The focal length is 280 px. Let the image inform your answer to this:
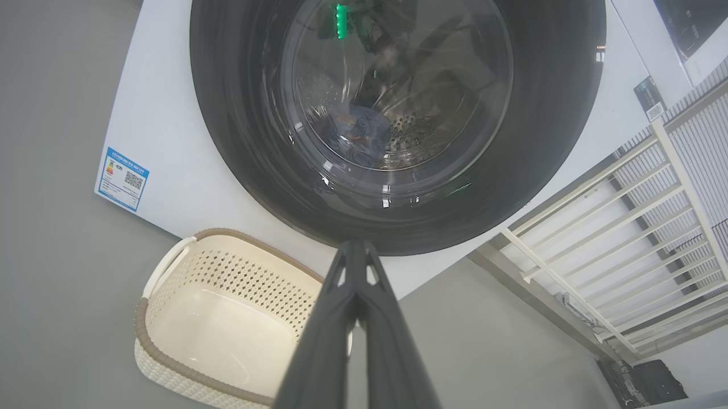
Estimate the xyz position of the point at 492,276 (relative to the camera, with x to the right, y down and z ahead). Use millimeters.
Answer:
(749, 343, 1635)

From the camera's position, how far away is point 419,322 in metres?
0.879

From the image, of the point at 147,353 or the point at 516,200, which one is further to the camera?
the point at 516,200

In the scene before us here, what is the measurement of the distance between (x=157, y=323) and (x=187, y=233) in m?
0.158

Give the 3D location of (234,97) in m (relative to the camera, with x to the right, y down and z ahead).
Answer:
(-0.160, -0.148, 0.329)

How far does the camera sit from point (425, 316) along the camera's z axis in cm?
92.3

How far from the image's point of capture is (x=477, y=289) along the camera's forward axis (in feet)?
4.505

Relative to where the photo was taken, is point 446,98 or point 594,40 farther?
point 446,98

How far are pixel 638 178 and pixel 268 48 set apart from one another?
6.380 feet

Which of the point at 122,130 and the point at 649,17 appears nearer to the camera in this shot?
the point at 649,17

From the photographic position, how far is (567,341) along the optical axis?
1792 millimetres

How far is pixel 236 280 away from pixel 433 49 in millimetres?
499

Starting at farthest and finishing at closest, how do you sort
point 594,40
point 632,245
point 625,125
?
point 632,245 > point 625,125 > point 594,40

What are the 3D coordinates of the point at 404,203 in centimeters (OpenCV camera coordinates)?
(6.1, -2.5, 43.7)

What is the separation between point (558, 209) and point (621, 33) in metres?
1.619

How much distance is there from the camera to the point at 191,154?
1.328 feet

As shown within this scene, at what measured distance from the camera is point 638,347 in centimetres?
215.3

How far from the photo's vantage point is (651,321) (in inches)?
79.63

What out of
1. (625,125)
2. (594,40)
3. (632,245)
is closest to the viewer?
(594,40)

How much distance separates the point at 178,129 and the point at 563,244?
81.67 inches

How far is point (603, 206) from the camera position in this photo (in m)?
1.567

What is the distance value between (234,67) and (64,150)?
449 millimetres

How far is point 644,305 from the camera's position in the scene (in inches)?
76.76
